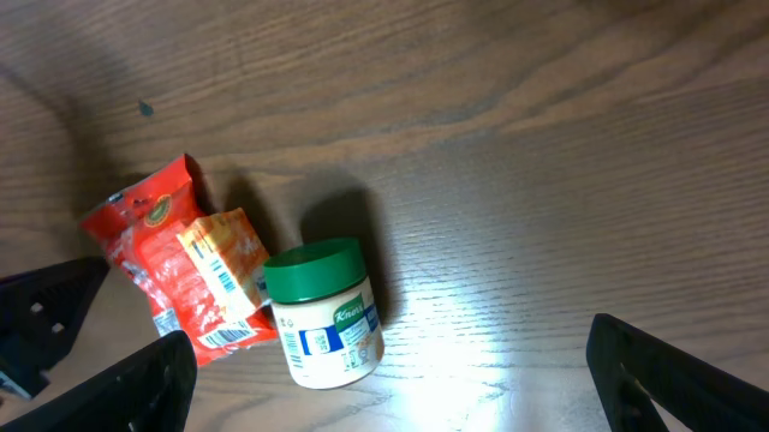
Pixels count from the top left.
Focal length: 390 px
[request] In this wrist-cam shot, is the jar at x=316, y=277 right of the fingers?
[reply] No
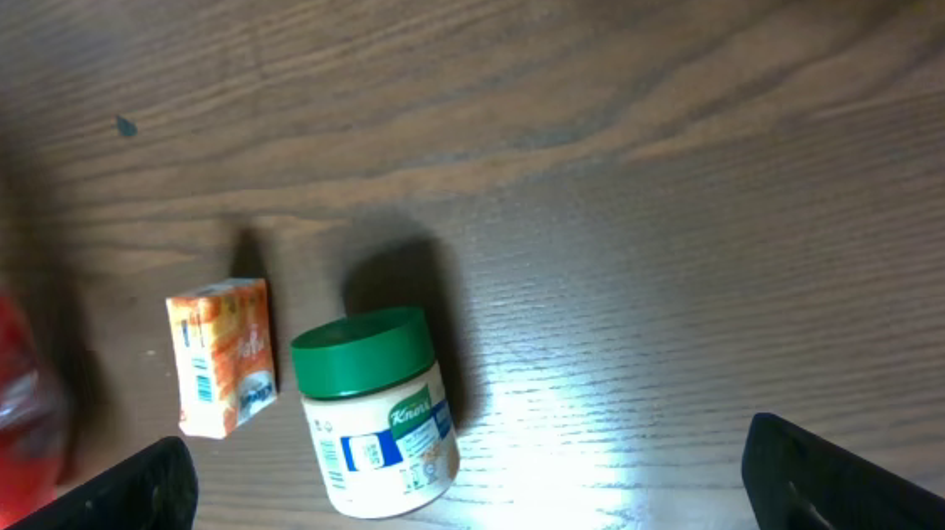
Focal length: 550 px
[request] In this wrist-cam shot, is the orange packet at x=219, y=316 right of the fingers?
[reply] No
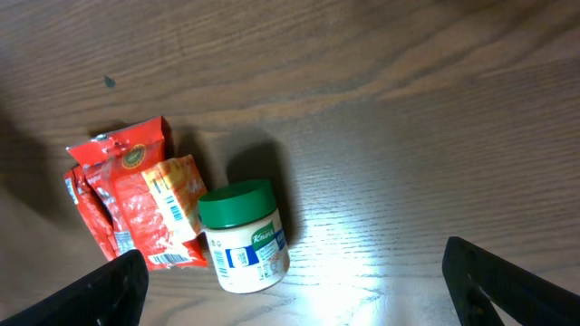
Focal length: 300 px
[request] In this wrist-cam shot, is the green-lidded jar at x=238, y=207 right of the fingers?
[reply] No
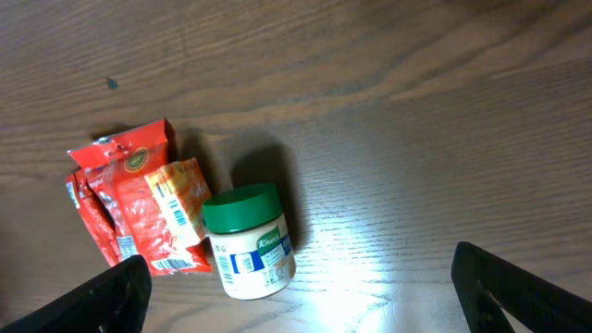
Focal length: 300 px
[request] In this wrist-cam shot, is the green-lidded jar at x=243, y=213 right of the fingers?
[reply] No
